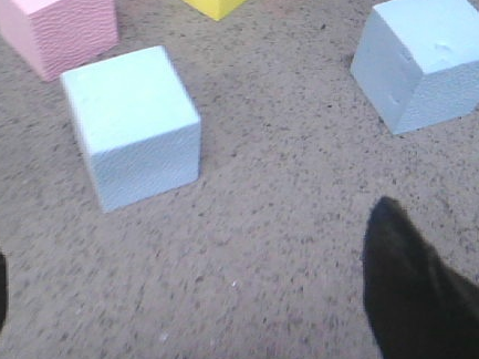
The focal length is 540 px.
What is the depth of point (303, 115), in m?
0.36
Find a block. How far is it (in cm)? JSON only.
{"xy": [430, 58], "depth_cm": 31.0}
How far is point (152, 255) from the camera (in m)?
0.30
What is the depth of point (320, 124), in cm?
35.4
